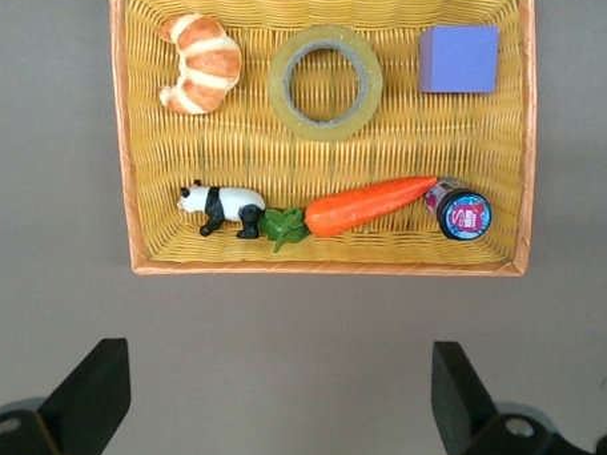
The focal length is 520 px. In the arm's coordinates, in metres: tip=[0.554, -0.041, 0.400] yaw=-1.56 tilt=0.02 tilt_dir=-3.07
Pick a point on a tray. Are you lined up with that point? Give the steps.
Tray: at (282, 162)
Spot straight below the gripper: (303, 196)
Offset right in the image ~ -0.022 m
Offset up in the image ~ 0.037 m
Image right, in the arm's axes = (cos(yaw), sin(yaw)) = (cos(-1.56), sin(-1.56)) = (0.011, -1.000)
Image up, in the arm's axes = (-sin(yaw), cos(yaw)) = (1.000, 0.011)
Move = offset right * image right + offset up * image up = -0.022 * (0.011, -1.000) + 0.037 * (1.000, 0.011) = (0.037, 0.022) m
Goal = tip + move = (0.554, -0.041) + (0.037, 0.022) = (0.591, -0.019) m
Distance to move = sqrt(0.037**2 + 0.022**2) = 0.043 m
Lined up (within 0.02 m)? 0.043 >= 0.02, so no
